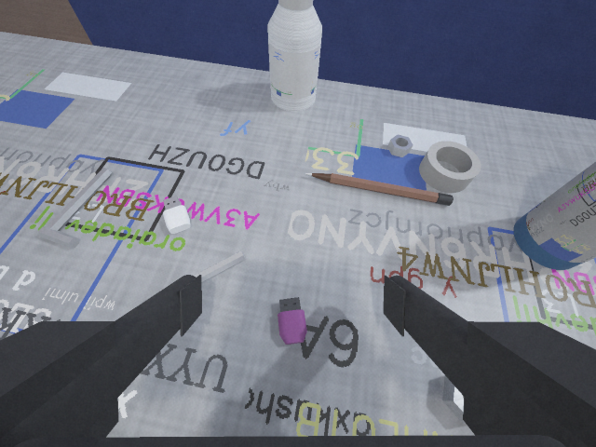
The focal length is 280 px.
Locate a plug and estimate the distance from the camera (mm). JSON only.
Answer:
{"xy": [291, 321], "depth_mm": 185}

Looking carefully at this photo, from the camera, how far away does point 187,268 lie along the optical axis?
0.212 m

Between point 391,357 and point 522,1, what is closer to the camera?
point 391,357

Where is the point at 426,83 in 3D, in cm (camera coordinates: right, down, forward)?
(24.7, -27.1, 54.3)

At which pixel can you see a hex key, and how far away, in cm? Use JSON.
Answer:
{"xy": [71, 210], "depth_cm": 22.7}

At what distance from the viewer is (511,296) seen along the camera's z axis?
0.210 m

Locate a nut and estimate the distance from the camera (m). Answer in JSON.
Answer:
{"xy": [401, 142], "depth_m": 0.283}

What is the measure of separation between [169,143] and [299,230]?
160mm

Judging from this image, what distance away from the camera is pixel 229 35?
0.539 metres

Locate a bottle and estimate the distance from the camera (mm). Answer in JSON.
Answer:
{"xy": [294, 54], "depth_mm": 258}

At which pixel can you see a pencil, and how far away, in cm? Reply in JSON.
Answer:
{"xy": [386, 188], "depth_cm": 24.8}

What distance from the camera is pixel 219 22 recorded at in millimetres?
523

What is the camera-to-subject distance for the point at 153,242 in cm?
22.2

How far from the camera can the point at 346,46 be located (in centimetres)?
51.4

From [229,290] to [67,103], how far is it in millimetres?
283

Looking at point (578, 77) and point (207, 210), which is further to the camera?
point (578, 77)

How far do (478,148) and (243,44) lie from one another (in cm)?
47.4

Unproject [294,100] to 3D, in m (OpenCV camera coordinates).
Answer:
(-0.003, -0.131, 0.298)

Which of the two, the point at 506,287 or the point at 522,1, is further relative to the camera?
the point at 522,1

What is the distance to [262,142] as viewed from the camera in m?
0.283

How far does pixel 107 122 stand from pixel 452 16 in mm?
520

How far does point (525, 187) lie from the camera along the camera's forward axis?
0.869ft
